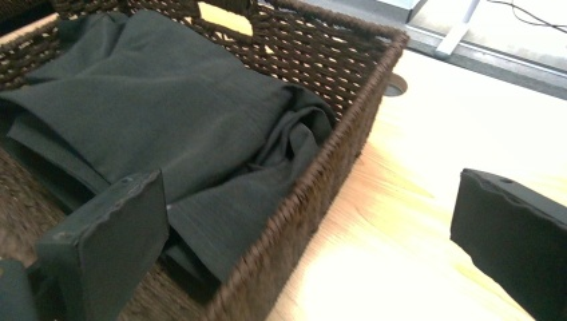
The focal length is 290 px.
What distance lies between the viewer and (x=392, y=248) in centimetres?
24.6

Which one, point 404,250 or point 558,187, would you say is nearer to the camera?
point 404,250

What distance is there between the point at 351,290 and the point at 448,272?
0.267ft

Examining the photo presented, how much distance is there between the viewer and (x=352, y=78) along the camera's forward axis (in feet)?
0.89

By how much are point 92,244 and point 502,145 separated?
14.60 inches

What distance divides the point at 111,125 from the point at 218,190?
106 millimetres

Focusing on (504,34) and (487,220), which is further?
(504,34)

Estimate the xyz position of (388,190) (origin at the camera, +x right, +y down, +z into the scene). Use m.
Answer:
(0.101, 0.029, 0.278)

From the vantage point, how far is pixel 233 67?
11.63 inches

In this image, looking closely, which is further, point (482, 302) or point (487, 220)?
point (482, 302)

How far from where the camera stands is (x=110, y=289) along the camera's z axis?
0.06m

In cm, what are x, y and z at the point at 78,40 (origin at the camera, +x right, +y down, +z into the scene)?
(-24.8, -14.4, 34.9)

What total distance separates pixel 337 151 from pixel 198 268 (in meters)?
0.13

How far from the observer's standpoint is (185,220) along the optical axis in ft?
0.63

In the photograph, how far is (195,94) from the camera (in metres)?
0.26

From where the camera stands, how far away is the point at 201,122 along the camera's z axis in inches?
9.79

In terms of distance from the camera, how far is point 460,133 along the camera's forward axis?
12.57 inches

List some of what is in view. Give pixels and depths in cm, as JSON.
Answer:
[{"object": "garment", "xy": [166, 114], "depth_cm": 24.4}]
